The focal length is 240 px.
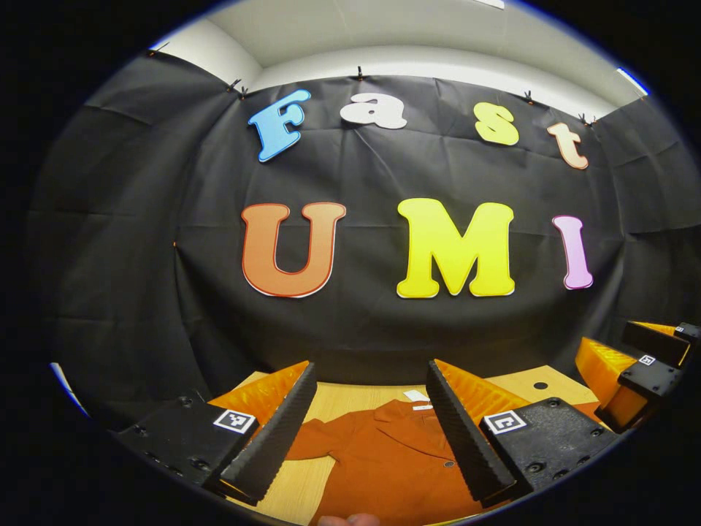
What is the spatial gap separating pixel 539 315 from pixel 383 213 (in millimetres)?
619

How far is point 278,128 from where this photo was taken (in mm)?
670

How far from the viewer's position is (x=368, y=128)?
2.131 feet

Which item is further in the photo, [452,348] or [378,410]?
[452,348]

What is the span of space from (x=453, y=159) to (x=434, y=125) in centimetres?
17.2

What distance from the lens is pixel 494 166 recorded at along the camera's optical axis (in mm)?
597

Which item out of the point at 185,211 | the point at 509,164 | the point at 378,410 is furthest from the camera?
the point at 185,211

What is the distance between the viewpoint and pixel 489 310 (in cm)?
56.9

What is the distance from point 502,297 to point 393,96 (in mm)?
881

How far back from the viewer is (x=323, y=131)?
26.14 inches

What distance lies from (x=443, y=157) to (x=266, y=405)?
771 mm

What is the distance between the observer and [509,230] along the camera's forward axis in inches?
22.52

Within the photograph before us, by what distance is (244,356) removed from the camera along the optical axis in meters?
0.725

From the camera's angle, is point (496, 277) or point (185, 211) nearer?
point (496, 277)

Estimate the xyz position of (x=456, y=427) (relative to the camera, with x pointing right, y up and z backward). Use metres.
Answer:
(0.043, -0.081, -0.069)

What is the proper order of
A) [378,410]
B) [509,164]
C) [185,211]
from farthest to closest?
[185,211]
[509,164]
[378,410]

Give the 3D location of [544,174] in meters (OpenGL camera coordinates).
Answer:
(0.674, 0.372, -0.559)

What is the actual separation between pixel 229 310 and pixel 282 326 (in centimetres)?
19.5

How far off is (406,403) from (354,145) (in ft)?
2.944

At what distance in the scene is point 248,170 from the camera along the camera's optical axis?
2.245 feet

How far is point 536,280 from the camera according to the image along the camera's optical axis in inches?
21.77

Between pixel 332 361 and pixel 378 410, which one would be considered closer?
pixel 378 410

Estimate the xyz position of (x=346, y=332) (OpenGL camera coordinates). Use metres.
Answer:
(-0.014, -0.218, -0.627)
